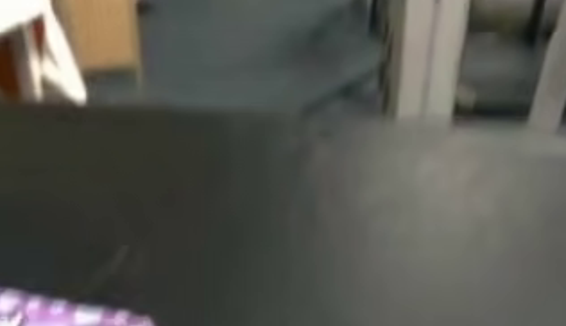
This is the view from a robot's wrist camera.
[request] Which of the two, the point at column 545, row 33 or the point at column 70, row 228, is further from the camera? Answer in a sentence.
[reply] Between the point at column 545, row 33 and the point at column 70, row 228, the more distant from the lens is the point at column 545, row 33.
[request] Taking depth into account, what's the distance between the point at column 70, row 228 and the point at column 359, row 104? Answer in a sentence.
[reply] Measured in 3D, the distance from the point at column 70, row 228 to the point at column 359, row 104 is 7.2 feet.
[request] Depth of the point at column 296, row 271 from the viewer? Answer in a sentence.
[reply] The camera sees the point at column 296, row 271 at a depth of 1.3 feet.
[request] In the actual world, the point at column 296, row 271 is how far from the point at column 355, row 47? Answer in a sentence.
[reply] The point at column 355, row 47 lies at a distance from the point at column 296, row 271 of about 9.7 feet.
